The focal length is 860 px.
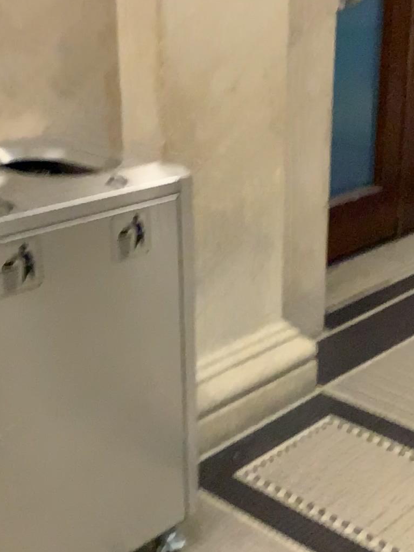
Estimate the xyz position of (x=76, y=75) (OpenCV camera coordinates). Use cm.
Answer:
(-35, -54, 235)

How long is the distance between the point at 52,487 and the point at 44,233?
0.55 metres

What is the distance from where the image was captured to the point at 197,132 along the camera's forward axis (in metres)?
2.48

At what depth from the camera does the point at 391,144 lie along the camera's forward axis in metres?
4.54

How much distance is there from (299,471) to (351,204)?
2137mm

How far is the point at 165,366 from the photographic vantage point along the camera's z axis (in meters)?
2.01

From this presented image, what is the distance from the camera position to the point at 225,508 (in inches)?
96.2

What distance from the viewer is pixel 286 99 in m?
3.03

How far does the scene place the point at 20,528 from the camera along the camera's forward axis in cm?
180

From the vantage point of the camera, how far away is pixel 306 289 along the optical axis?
3401mm

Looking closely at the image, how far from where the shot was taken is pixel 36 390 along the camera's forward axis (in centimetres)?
175

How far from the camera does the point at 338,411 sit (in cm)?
295

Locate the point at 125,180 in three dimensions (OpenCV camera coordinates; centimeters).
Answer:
(-18, -21, 187)

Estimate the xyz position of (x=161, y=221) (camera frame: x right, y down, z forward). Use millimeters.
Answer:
(-98, -119, 1875)
